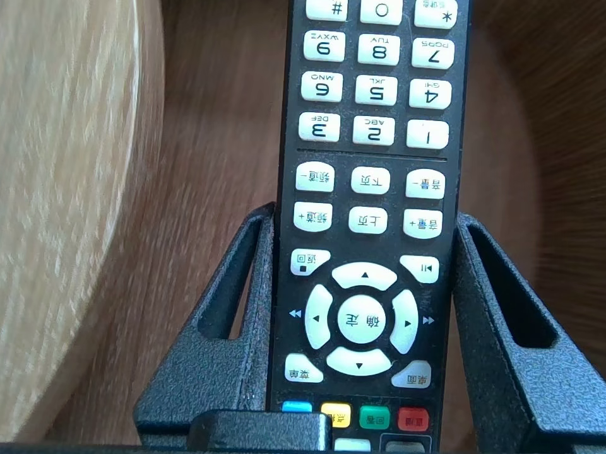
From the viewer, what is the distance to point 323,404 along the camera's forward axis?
0.092 meters

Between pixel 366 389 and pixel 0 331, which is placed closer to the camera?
pixel 366 389

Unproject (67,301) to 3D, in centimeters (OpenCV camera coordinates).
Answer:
(-6.4, 2.0, 11.3)

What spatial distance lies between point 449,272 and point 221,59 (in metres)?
0.178

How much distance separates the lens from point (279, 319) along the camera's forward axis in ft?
0.310

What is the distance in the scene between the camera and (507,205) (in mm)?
211

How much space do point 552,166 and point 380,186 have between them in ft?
0.500

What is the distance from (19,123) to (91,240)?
3.7cm

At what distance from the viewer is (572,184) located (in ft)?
0.605

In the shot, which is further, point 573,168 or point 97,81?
point 573,168

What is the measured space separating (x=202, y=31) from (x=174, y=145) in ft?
0.205

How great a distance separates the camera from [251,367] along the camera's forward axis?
0.222ft

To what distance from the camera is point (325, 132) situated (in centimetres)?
9.5

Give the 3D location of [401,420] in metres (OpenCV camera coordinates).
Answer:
(0.022, 0.044, 0.091)

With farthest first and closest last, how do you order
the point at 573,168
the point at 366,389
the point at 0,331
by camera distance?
the point at 573,168
the point at 0,331
the point at 366,389

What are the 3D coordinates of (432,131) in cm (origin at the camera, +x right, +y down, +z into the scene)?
(3.0, -2.2, 9.3)

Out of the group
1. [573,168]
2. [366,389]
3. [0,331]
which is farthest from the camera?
[573,168]

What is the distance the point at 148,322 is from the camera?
0.702 feet

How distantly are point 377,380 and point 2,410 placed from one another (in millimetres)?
100

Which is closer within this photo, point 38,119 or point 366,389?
point 366,389

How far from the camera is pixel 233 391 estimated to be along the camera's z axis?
0.062 m

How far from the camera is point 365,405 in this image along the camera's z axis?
0.091 m

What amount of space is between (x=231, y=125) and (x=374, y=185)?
0.468 ft
